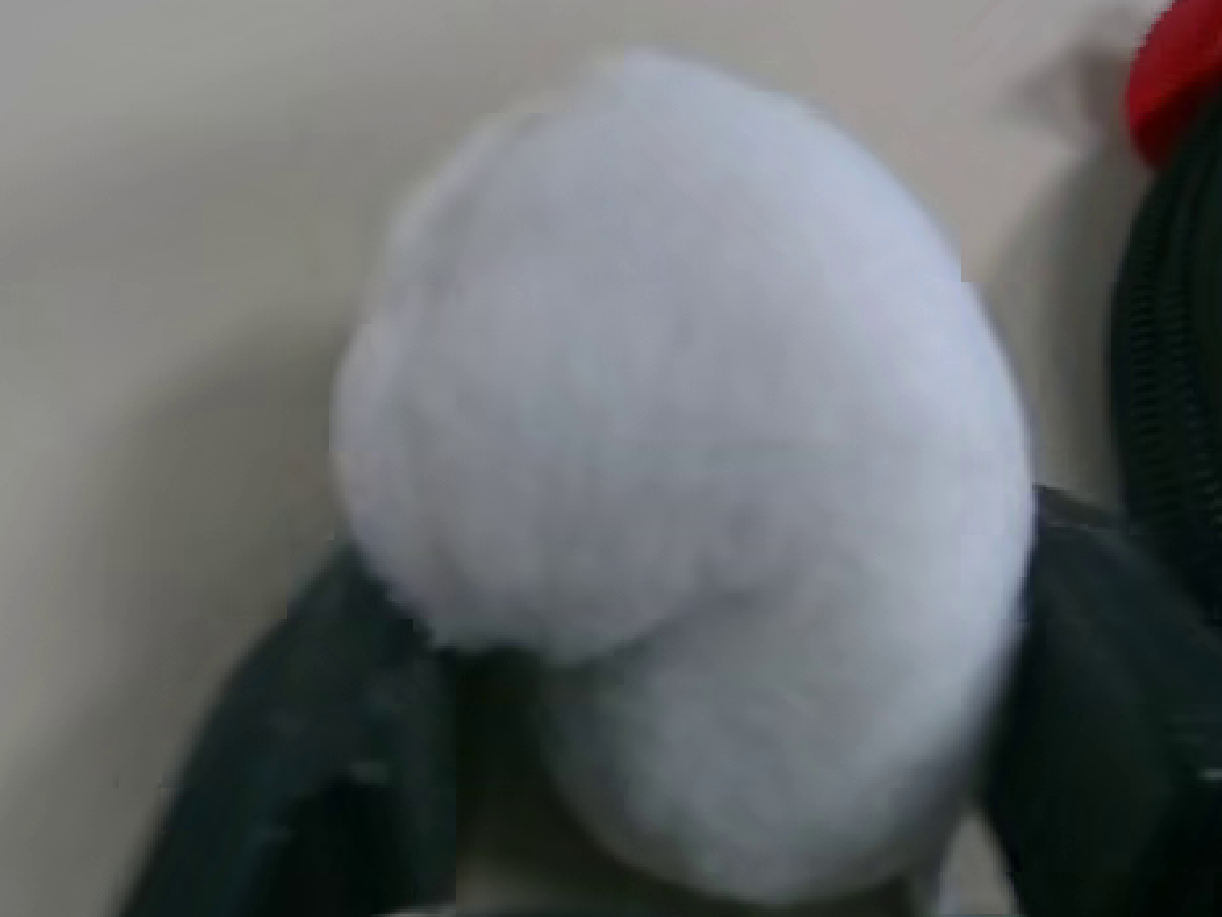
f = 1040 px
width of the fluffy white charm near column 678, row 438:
2.3 in.
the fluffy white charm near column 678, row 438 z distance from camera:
2.5 in.
